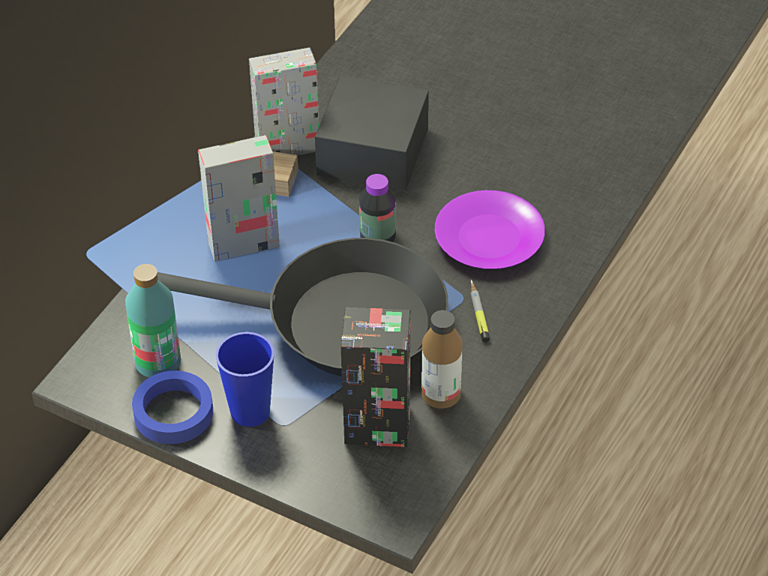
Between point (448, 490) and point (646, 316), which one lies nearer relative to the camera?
point (448, 490)

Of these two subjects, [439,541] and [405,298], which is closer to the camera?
[405,298]

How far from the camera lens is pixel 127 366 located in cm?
257.9

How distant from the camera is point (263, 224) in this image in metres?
2.684

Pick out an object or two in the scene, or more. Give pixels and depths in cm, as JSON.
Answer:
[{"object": "bottle", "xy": [442, 361], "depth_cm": 245.7}, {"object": "plate", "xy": [490, 229], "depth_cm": 274.2}]

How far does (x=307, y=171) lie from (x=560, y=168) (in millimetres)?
372

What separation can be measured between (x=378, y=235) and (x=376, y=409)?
0.356 metres

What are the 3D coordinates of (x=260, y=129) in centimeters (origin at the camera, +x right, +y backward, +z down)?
(-17.9, -279.6, -23.0)

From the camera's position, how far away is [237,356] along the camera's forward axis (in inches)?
97.83

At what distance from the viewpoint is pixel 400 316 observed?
2.379 m

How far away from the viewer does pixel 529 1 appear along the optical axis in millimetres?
3095

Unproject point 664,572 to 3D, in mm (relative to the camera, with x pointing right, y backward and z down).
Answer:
(478, -3299, 486)

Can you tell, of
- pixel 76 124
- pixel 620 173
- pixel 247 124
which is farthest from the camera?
pixel 247 124

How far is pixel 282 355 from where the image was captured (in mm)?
2589

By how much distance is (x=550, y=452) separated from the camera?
3477mm

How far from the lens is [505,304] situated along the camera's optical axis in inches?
104.31

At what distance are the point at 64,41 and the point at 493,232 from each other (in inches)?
29.48

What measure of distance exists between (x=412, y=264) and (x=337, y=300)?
0.114 m
